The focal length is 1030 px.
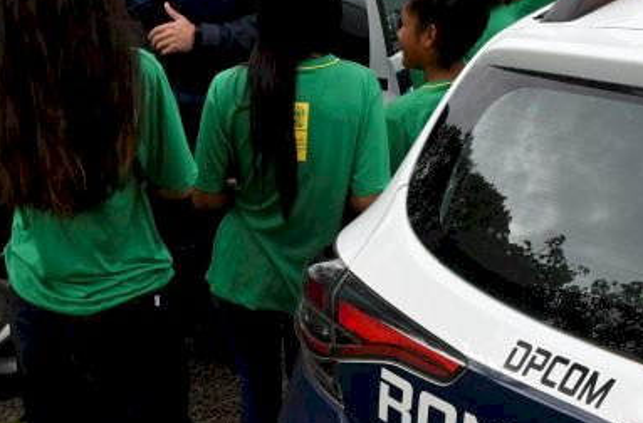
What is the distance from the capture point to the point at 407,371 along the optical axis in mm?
1773

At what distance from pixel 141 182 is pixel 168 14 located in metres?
1.06

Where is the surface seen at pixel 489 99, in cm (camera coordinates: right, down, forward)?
(31, -21, 190)

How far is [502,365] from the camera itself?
1.65 m

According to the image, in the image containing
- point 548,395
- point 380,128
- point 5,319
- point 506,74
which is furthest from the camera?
point 5,319

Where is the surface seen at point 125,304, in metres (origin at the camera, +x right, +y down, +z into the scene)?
(-0.42, 0.20, 2.20)

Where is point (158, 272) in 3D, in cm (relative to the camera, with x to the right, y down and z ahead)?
(-36, 14, 226)

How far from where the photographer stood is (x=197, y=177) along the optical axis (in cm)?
249

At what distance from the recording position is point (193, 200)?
256 centimetres

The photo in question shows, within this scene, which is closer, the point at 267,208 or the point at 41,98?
the point at 41,98

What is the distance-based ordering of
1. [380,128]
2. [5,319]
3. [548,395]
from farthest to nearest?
1. [5,319]
2. [380,128]
3. [548,395]

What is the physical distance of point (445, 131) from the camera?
198 centimetres

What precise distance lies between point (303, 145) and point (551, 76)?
2.59ft

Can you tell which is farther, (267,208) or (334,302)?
(267,208)

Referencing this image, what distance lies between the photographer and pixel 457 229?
184 centimetres

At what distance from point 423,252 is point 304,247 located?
75cm

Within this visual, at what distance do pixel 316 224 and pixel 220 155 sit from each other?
30cm

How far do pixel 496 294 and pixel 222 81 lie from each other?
3.33ft

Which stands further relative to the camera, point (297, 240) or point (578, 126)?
point (297, 240)

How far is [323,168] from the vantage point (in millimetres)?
2503

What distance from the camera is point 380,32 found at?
4.28 meters

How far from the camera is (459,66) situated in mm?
2823

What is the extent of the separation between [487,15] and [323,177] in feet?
2.43
